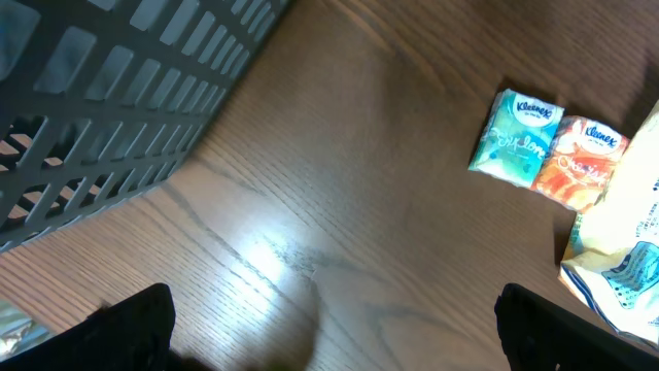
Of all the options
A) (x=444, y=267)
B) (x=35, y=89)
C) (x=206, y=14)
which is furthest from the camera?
(x=444, y=267)

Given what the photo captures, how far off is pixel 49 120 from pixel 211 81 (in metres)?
0.138

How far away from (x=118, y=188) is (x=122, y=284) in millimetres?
172

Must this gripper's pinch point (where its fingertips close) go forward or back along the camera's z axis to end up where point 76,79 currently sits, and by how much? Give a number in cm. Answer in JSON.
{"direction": "forward", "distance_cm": 3.7}

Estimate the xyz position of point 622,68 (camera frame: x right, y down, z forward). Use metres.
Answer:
(0.265, -0.107, 0.301)

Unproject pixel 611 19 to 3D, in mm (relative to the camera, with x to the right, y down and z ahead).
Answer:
(251, -150, 297)

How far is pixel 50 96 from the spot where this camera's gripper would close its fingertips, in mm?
129

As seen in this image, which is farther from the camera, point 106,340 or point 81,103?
point 81,103

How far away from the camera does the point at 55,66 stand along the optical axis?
0.119m

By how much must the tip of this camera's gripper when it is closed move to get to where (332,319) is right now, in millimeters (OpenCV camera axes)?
(2, 103, 247)

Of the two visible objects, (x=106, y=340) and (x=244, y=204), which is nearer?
(x=106, y=340)

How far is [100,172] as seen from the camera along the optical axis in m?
0.191

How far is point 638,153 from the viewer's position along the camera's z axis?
28.0 cm

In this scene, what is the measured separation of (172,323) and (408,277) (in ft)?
0.889

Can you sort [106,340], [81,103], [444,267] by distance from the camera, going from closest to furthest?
[106,340] → [81,103] → [444,267]

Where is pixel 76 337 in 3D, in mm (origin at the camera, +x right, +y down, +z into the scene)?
(-49, 29, 64)

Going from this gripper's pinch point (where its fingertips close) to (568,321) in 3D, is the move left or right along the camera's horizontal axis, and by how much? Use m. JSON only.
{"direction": "right", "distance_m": 0.051}

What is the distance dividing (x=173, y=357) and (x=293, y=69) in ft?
1.058

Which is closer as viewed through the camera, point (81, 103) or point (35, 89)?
point (35, 89)

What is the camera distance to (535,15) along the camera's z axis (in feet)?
0.982

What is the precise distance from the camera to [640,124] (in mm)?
305

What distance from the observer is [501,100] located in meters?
0.288

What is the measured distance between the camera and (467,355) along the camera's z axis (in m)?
0.340

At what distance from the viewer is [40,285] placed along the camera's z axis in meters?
0.349

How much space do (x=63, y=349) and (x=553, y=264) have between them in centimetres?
37.9

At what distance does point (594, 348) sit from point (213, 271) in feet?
1.085

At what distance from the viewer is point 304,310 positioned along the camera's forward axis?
0.342 meters
